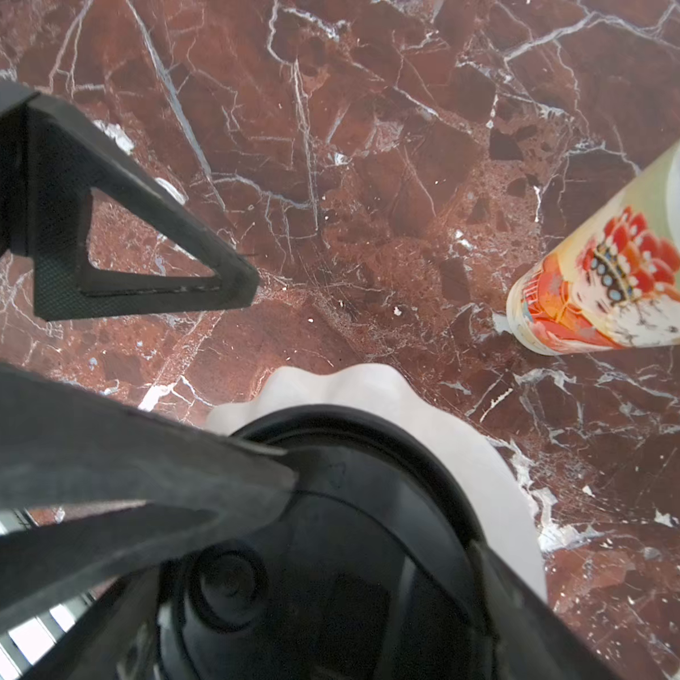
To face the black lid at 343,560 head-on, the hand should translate 0.6cm right and 0.9cm up.
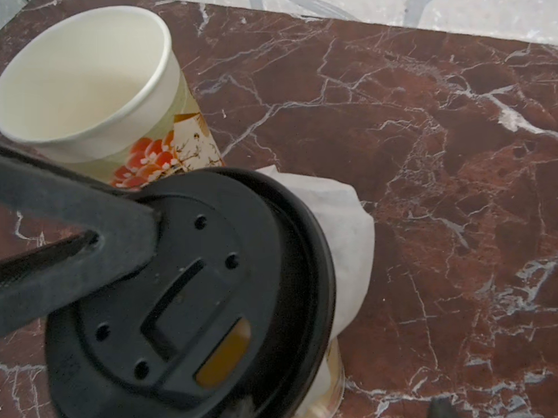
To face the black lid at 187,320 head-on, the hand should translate 4.1cm left and 1.3cm up.
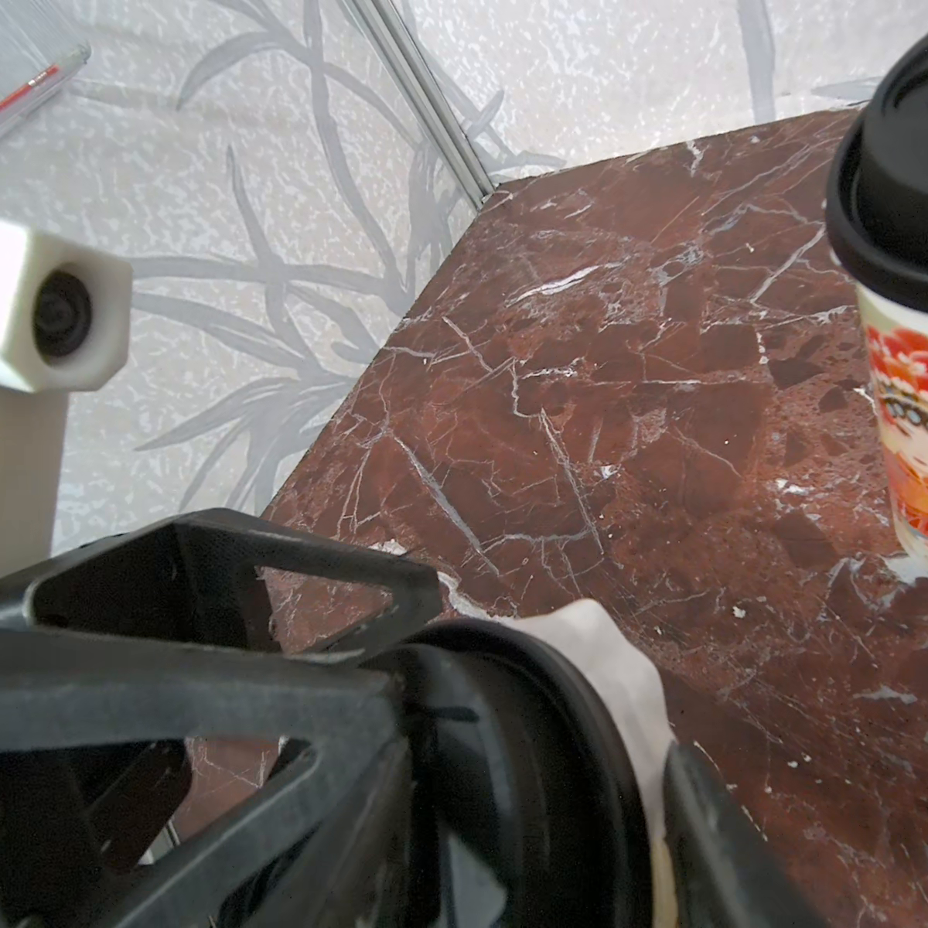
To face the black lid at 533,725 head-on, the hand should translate 0.1cm left and 0.7cm up.
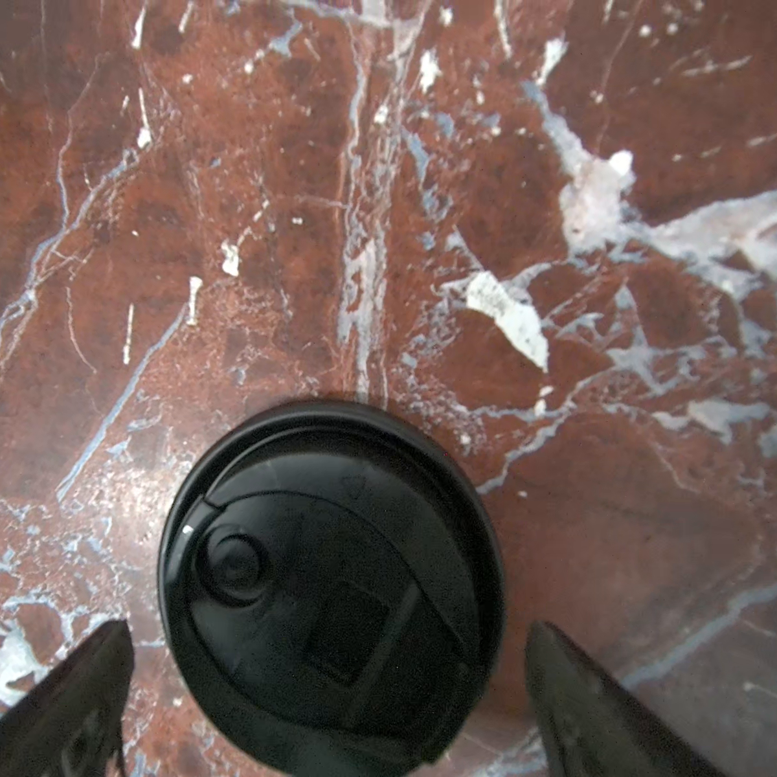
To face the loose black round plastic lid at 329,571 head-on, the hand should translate 0.0cm right and 0.8cm up.
